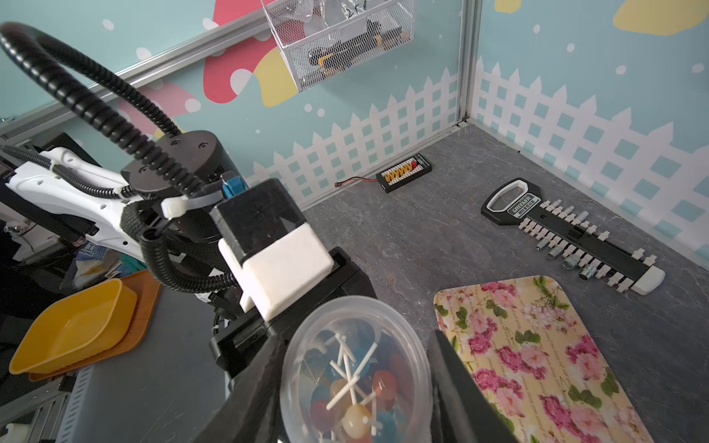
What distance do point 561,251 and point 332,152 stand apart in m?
0.593

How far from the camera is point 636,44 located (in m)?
0.409

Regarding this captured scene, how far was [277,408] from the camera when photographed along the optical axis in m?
0.066

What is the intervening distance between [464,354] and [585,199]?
419mm

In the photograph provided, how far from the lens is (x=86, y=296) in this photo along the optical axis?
66.7cm

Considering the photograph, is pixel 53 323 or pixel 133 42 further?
pixel 53 323

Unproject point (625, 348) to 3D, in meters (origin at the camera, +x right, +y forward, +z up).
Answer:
(0.418, 0.374, -0.189)

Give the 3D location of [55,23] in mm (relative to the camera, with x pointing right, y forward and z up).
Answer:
(-491, 414, 298)

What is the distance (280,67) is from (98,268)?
2.621 feet

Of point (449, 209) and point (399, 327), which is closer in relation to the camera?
point (399, 327)

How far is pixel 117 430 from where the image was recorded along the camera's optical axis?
0.490m

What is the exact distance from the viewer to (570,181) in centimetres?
58.0

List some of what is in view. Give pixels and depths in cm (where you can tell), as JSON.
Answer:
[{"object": "translucent lid", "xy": [325, 317]}, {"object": "candies", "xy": [383, 384], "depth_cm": 8.6}]

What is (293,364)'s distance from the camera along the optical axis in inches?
3.34

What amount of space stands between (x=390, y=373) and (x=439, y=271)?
1.540 ft

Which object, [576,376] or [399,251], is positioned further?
[399,251]

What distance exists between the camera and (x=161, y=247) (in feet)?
0.409

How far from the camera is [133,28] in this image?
1.477 ft
